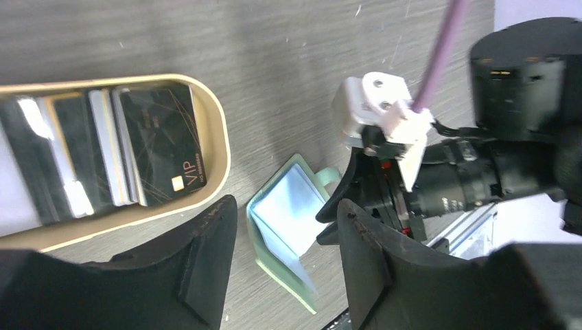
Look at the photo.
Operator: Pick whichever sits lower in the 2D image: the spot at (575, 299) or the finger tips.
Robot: the spot at (575, 299)
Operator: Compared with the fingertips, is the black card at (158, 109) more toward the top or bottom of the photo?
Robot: top
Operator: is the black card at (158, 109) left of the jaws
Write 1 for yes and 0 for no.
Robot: 1
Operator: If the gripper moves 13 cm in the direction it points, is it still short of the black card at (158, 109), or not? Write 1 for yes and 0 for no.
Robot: 0
